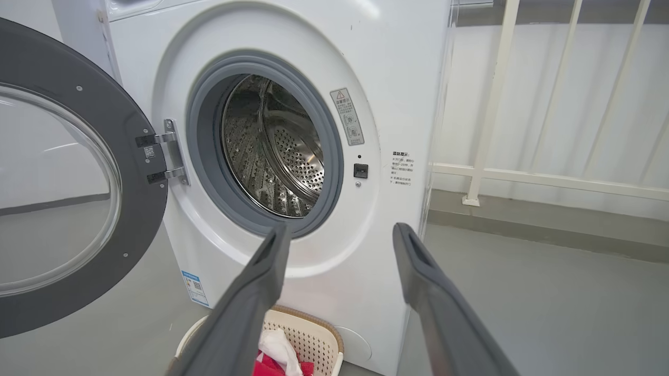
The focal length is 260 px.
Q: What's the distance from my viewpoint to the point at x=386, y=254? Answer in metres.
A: approximately 0.431 metres
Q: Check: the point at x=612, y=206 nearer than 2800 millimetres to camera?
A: yes
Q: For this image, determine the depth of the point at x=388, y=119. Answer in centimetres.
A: approximately 36.2 centimetres
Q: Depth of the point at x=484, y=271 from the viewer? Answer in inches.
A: approximately 36.4 inches
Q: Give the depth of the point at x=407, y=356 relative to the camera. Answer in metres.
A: approximately 0.606 metres
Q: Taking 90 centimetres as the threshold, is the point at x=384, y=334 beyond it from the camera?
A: no
